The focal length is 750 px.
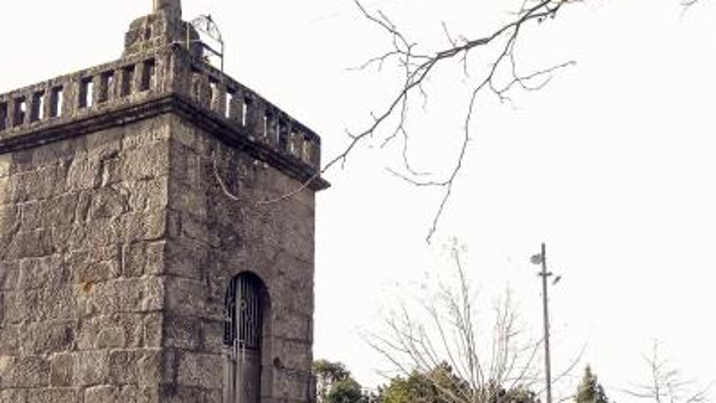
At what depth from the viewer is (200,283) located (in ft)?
25.9

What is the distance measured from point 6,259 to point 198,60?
3214mm

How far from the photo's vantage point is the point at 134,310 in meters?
7.50

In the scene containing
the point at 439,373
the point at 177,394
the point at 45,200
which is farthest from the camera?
the point at 439,373

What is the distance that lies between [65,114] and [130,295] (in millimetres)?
2587

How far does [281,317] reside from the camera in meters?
9.29

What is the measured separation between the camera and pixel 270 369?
8916mm

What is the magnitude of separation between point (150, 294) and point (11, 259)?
2.23 m

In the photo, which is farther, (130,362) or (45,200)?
(45,200)

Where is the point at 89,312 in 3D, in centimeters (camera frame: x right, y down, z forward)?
(-283, 117, 779)

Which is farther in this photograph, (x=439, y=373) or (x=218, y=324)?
(x=439, y=373)

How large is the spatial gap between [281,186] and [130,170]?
2.26 metres

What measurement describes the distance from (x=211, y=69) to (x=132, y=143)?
1344mm

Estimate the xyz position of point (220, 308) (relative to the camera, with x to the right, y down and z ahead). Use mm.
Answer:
(-1507, 1172, 8108)

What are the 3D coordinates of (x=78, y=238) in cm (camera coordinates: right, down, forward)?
(-308, 41, 820)

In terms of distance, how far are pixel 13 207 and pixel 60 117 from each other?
47.5 inches

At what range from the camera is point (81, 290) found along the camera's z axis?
7952mm

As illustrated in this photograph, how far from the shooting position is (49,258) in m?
8.32

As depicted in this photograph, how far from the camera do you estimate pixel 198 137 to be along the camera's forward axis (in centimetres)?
837

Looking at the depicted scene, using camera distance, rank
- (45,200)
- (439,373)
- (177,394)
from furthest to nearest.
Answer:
(439,373), (45,200), (177,394)

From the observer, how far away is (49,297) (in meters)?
8.15

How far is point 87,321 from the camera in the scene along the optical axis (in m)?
7.78
